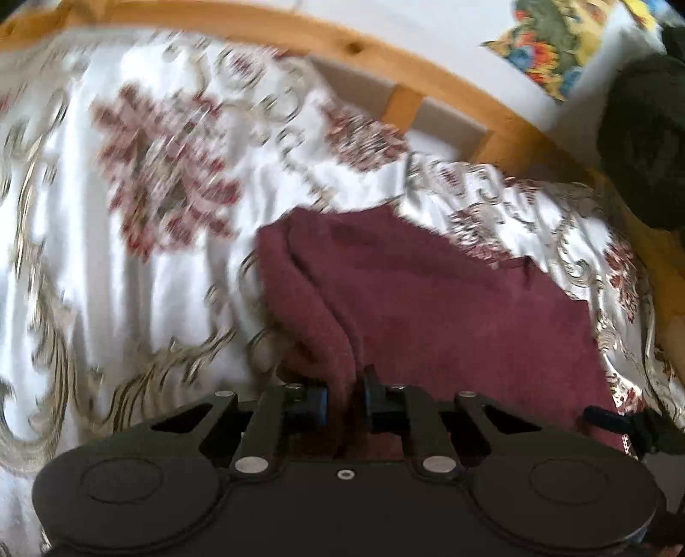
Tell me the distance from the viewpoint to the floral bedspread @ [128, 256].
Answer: It's about 16.2 centimeters away.
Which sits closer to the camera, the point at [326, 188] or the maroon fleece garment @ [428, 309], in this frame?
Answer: The maroon fleece garment @ [428, 309] sits closer.
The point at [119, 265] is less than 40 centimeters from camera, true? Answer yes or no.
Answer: yes
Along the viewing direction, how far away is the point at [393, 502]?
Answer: Roughly 5.0 centimeters from the viewpoint.
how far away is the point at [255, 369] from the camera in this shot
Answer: Roughly 20.3 centimeters.
